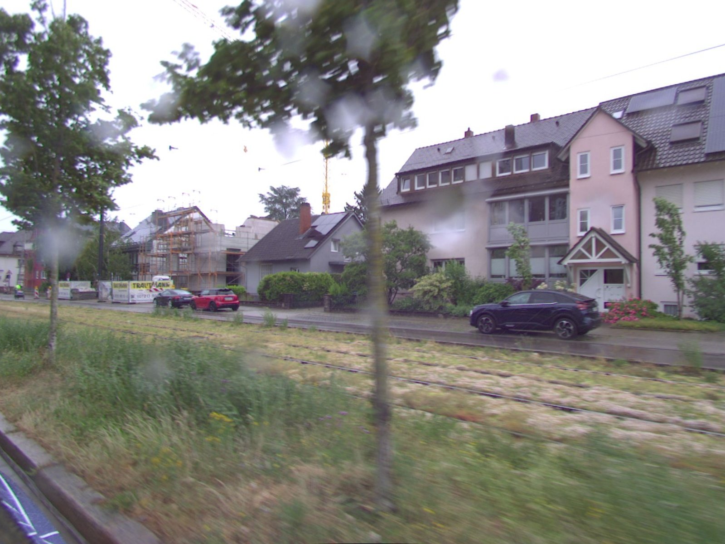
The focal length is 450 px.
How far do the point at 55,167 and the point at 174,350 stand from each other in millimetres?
5165

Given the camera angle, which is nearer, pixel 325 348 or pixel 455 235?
pixel 325 348

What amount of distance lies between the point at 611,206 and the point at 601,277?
3233 mm

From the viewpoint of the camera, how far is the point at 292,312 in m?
29.3

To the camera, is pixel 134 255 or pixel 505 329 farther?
pixel 134 255

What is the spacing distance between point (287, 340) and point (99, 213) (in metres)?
6.99

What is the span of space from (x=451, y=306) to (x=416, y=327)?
4.42 meters

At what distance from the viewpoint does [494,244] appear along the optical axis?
2473cm

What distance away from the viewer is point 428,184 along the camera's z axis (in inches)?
1153

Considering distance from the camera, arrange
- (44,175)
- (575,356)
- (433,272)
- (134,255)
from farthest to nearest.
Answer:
1. (134,255)
2. (433,272)
3. (575,356)
4. (44,175)

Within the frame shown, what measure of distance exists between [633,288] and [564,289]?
3.44 m

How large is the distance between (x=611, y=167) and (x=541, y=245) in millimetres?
4683

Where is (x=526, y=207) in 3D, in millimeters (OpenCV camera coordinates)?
(8658, -3280, 23613)

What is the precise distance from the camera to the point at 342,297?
27.2 meters

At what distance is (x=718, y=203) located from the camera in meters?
18.8

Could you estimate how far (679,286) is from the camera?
1665 centimetres

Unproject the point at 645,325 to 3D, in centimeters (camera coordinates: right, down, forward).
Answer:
(1045, 193, 1649)

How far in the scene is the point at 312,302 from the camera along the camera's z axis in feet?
104

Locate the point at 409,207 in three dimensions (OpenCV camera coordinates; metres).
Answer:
(3.07, -4.11, 29.53)

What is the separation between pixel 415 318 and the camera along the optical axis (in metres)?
23.1

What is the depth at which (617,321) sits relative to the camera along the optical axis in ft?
58.1

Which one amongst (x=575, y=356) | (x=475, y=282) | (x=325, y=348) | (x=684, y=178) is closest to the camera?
(x=575, y=356)

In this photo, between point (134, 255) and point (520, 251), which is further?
point (134, 255)
